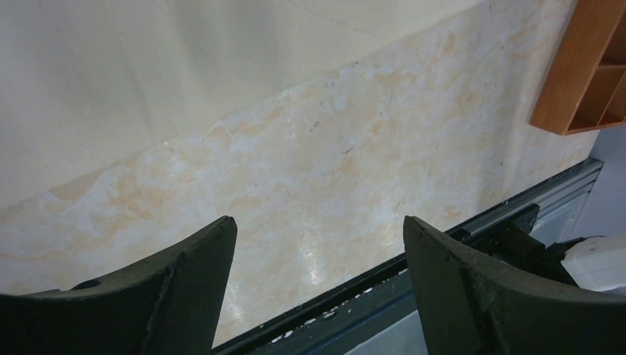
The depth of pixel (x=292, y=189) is 12.2 inches.
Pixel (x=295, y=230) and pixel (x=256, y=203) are 2.4 inches apart.
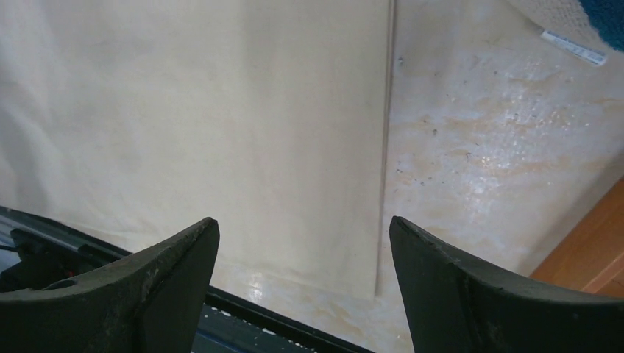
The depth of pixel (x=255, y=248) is 13.7 inches.
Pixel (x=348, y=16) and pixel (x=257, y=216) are 8.0 inches apart.
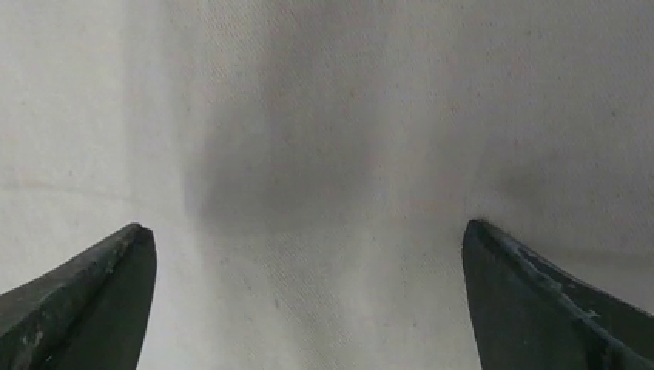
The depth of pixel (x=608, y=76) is 4.9 inches.
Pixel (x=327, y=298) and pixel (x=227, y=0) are 3.0 inches apart.
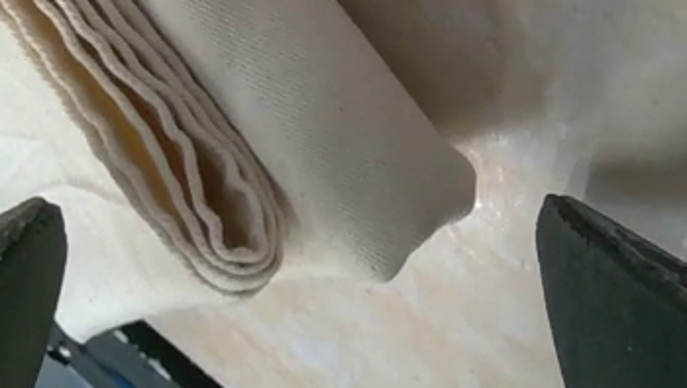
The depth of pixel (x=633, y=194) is 5.7 inches.
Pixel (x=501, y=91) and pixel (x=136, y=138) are 2.6 inches apart.
